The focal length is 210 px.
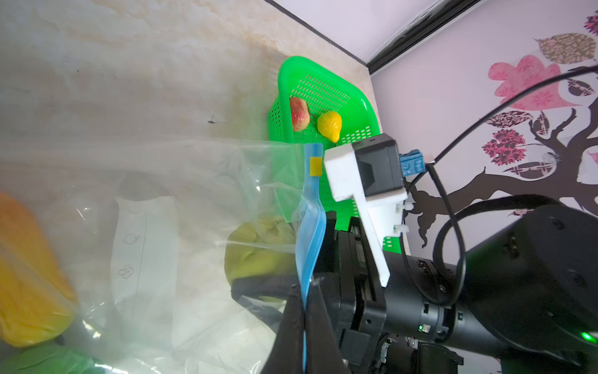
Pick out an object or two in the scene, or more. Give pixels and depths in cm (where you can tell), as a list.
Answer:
- zipper (310,233): 9.8 cm
- yellow slider (315,167)

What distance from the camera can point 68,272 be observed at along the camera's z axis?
19.0 cm

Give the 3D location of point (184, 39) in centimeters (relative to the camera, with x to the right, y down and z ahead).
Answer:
(-17.7, -19.5, 31.3)

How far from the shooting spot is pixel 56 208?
0.194 m

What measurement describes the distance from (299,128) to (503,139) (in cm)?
54.5

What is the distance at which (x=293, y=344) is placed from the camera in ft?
0.204

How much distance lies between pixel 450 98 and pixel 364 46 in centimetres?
31.5

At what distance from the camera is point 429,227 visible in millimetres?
663

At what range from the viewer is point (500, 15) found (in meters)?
0.534

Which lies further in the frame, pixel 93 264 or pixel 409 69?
pixel 409 69

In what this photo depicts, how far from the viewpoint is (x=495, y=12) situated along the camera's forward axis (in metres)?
0.541

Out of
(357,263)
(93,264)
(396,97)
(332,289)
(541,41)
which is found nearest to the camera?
(332,289)

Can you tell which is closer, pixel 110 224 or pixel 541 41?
pixel 110 224

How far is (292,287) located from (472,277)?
0.122 meters

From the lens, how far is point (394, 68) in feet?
2.397

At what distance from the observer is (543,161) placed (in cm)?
48.6

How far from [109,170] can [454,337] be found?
0.342m

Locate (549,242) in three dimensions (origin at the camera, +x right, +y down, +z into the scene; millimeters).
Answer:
(120, 30, 101)
